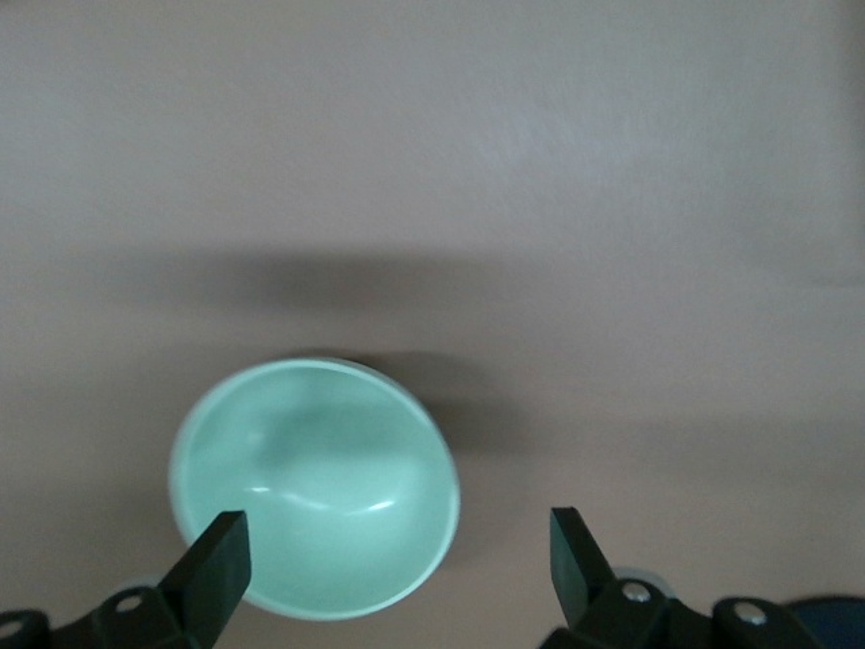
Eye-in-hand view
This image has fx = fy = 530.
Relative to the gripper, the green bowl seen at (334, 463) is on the left.
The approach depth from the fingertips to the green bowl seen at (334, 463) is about 12.8 centimetres.
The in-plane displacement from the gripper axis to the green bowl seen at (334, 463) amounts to 4.5 centimetres left and 3.2 centimetres down.
